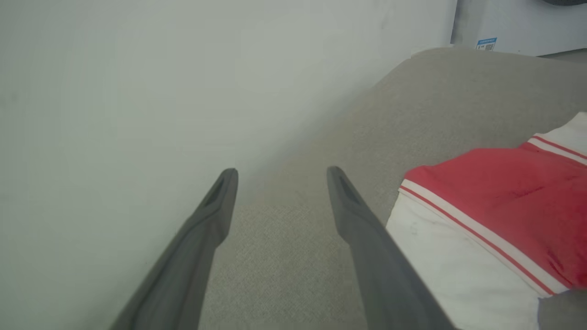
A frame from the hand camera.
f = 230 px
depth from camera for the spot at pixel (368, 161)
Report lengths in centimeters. About 33.2 cm
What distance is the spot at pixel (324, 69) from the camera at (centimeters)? About 53.9 cm
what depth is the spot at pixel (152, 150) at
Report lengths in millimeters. About 375 mm
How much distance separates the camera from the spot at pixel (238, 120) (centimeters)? About 45.1 cm
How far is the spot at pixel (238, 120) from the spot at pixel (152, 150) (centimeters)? About 16.1 cm
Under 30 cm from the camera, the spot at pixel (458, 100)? No
